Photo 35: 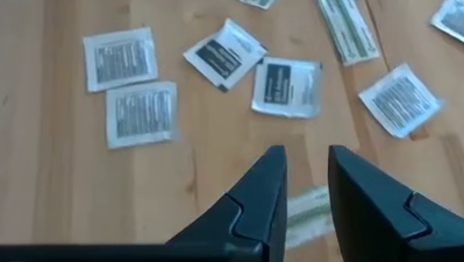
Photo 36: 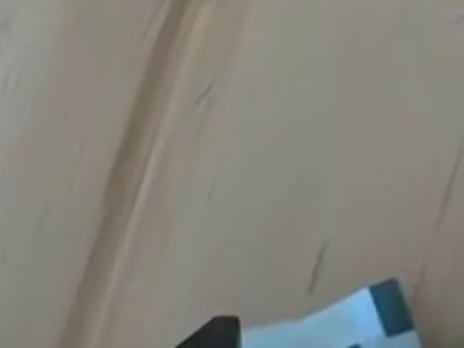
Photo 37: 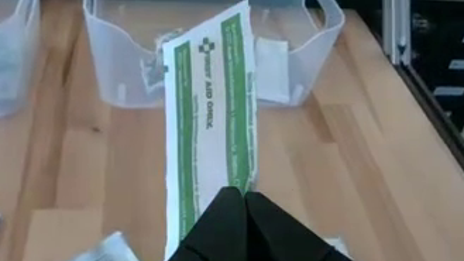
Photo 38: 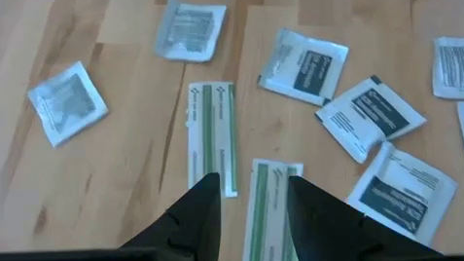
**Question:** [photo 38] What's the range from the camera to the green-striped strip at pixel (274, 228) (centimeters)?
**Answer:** Around 20.3 centimetres.

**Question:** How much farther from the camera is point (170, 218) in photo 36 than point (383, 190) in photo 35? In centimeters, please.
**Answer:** 4.1 centimetres.

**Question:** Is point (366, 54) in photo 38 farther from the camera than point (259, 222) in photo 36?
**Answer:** Yes.

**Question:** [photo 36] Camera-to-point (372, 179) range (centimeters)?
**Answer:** Around 10.7 centimetres.

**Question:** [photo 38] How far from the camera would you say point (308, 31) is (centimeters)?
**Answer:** Around 25.6 centimetres.

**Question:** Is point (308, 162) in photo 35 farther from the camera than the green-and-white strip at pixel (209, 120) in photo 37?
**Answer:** Yes.

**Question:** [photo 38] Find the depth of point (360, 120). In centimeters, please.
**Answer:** Around 22.0 centimetres.

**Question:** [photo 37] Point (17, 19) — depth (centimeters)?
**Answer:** Around 30.2 centimetres.

